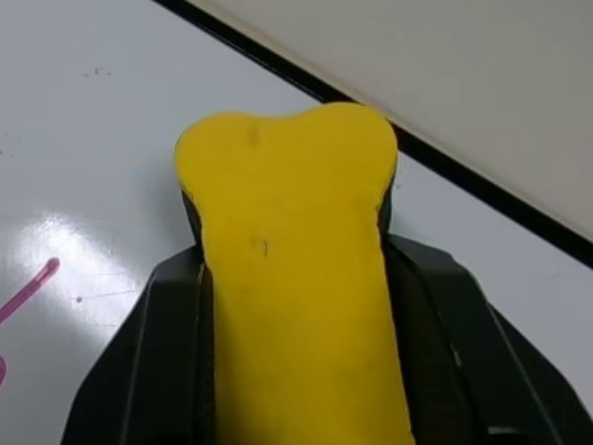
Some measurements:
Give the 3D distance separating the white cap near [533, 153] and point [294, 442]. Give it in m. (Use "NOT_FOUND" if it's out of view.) NOT_FOUND
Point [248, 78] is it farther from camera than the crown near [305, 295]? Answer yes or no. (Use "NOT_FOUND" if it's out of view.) NOT_FOUND
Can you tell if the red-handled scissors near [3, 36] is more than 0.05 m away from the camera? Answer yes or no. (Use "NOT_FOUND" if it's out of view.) NOT_FOUND
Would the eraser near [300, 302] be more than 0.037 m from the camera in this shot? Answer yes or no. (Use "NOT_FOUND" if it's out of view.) Yes.
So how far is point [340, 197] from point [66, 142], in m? 0.068
